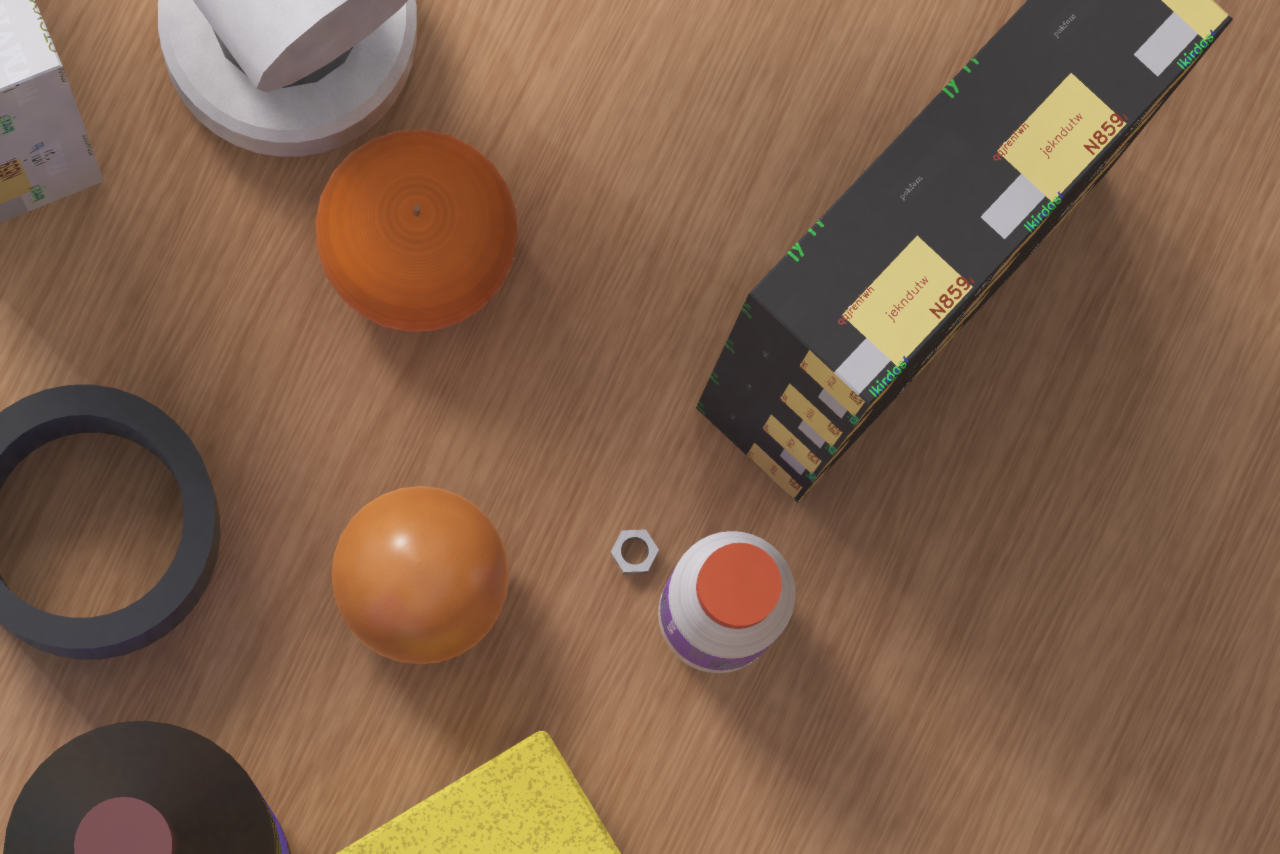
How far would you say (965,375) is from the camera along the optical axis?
1662 millimetres

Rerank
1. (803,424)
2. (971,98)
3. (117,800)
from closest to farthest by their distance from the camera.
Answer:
1. (117,800)
2. (971,98)
3. (803,424)

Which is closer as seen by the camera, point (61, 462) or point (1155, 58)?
point (1155, 58)

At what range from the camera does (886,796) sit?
163.8cm

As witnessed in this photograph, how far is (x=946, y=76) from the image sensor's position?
1.678 m

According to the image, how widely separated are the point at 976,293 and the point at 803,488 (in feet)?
0.715

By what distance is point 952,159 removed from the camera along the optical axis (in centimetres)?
140.4

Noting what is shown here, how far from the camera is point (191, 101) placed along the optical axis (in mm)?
1630

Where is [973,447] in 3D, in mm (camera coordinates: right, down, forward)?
(129, 8, 1659)

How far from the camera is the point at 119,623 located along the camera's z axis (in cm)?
158.4

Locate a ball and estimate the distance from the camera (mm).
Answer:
(420,575), 1573 mm

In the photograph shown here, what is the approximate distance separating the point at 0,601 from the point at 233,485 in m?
0.108

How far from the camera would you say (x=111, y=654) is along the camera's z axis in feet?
5.307

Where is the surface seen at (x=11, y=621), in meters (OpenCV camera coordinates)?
(-0.233, 0.072, 1.582)

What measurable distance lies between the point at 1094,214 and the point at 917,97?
83 millimetres

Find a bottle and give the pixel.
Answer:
[726,602]

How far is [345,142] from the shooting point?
1.655 metres

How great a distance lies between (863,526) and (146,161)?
1.023 feet
